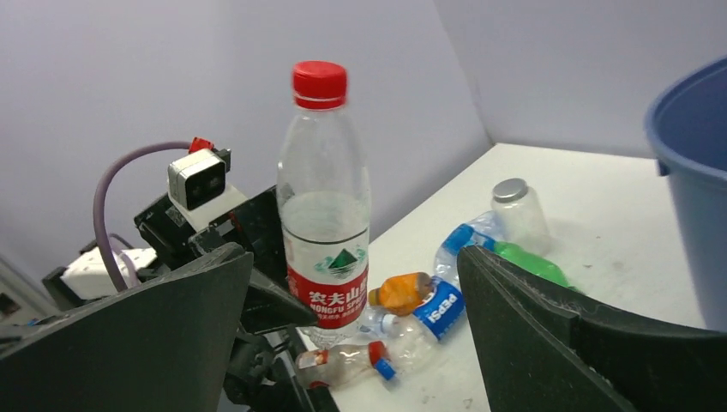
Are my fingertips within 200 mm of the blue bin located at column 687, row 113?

No

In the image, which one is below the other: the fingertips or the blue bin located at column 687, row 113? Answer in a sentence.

The fingertips appear below the blue bin located at column 687, row 113 in the image.

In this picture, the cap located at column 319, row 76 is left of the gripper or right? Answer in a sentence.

Horizontally, the cap located at column 319, row 76 is offset from the gripper to the left.

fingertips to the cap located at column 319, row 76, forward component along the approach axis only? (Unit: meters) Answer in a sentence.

The cap located at column 319, row 76 lies ahead of the gripper tips, along the gripper axis, by 0.115 m.

